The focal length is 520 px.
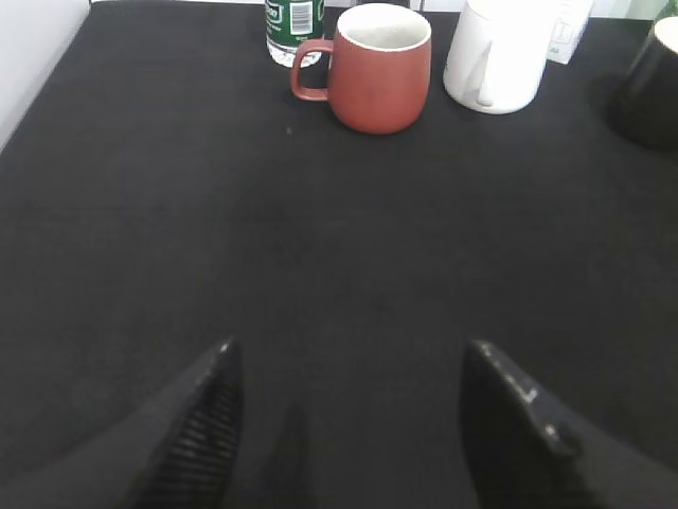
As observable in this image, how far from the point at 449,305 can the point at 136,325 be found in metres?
0.200

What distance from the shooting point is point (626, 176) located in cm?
43.7

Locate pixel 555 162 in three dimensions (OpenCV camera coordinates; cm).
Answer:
(18.4, -6.3, 44.6)

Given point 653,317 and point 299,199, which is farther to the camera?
point 299,199

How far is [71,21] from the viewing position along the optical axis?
569mm

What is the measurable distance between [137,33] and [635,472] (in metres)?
0.609

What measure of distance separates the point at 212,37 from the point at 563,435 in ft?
1.866

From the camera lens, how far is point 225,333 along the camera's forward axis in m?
0.323

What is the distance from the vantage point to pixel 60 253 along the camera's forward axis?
0.359 metres

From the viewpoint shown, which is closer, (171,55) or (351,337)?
(351,337)

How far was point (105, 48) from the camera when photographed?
0.538m

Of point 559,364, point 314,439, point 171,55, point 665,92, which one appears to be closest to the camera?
point 314,439

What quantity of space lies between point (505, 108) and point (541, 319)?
228 millimetres

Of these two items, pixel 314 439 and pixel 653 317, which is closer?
pixel 314 439

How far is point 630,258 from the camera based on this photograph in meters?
0.378

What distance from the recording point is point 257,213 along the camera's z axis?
39.2 cm

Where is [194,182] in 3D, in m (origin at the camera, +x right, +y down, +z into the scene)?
(-0.114, -0.042, 0.411)

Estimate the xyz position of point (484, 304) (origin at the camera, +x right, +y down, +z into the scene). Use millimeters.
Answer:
(96, 45, 345)

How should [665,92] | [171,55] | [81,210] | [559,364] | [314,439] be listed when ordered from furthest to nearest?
[171,55]
[665,92]
[81,210]
[559,364]
[314,439]

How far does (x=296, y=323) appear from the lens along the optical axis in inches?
12.97

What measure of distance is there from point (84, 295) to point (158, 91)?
23.2 cm

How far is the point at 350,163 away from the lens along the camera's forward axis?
17.10 inches

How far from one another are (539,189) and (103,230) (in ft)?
1.101
